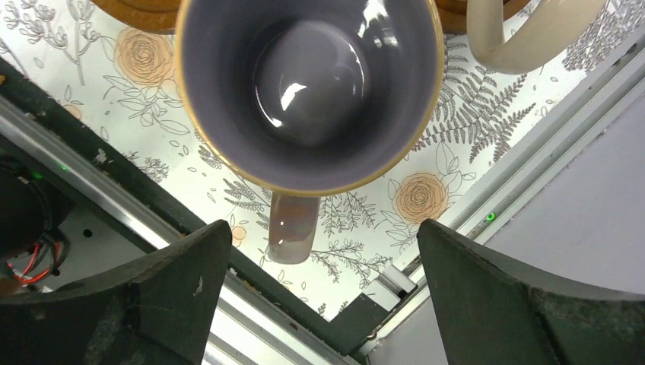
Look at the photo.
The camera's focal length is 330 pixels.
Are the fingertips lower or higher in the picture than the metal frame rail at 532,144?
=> Lower
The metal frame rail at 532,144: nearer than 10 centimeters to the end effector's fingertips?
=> No
